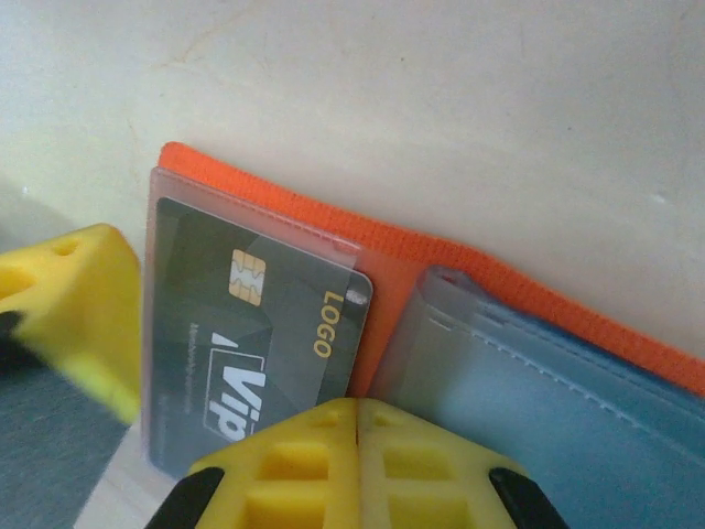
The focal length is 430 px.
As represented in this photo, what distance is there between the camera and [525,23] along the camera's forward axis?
0.066 metres

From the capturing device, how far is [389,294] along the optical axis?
0.086 metres

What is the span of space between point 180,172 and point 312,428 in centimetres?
6.6

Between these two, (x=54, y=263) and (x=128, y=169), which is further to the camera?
(x=128, y=169)

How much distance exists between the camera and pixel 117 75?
0.356ft

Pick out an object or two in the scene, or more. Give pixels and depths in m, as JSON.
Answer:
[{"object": "card holder", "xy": [441, 265], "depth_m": 0.081}, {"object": "dark card", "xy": [242, 332], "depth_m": 0.103}]

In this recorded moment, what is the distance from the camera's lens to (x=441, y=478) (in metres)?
0.070

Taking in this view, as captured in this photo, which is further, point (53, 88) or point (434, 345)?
point (53, 88)

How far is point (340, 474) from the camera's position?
63 millimetres

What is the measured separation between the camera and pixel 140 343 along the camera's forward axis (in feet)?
0.314

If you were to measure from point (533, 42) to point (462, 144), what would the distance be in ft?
0.060

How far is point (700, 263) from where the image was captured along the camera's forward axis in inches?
2.52

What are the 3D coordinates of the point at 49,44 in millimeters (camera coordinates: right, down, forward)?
(-82, -60, 117)

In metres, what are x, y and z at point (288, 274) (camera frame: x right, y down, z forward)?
(-0.013, 0.002, 0.093)

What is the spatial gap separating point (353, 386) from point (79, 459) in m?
0.055

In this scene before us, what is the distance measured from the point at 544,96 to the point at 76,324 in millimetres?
86

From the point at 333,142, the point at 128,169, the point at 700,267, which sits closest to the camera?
the point at 700,267

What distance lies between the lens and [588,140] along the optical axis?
0.217 ft
